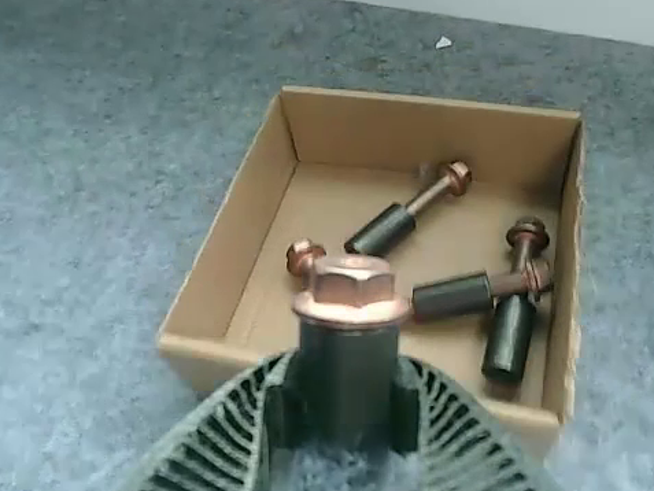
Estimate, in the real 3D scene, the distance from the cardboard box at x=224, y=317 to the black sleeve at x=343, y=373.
~7.5 inches
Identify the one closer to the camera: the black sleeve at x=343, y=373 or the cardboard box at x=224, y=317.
the black sleeve
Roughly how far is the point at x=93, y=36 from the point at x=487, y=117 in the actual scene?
~12.6 inches
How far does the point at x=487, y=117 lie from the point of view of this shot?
~11.5 inches
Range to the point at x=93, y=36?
~18.7 inches
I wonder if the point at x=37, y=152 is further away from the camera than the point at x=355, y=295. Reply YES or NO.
YES
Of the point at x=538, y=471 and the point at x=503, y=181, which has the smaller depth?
the point at x=538, y=471
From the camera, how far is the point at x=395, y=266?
~12.0 inches
